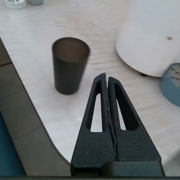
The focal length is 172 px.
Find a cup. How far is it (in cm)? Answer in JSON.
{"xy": [70, 65], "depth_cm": 33.2}
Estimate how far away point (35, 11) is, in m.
0.663
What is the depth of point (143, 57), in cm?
46.1
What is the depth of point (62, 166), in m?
1.111
